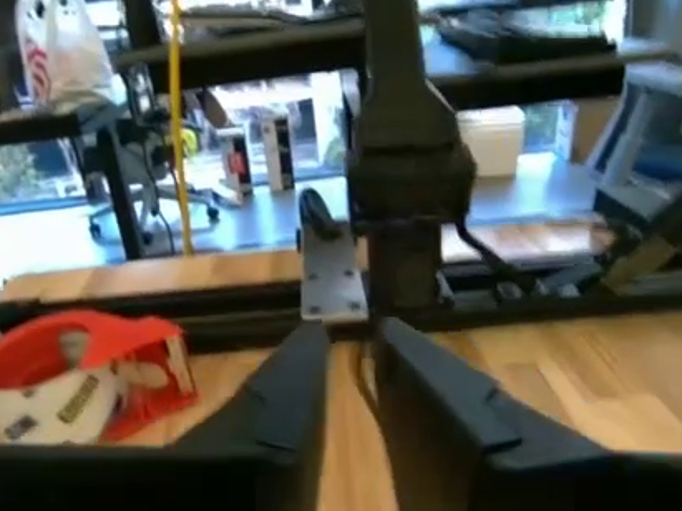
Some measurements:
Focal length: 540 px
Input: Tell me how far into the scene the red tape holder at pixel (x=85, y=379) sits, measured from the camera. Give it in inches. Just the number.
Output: 12.3
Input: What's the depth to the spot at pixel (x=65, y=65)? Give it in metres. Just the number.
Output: 1.612
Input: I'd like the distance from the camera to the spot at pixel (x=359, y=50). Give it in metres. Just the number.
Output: 0.750
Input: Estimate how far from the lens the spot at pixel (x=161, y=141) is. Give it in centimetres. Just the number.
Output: 252.1
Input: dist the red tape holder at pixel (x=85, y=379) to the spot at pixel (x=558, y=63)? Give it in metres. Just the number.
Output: 0.711
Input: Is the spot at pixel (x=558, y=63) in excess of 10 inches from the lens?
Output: Yep
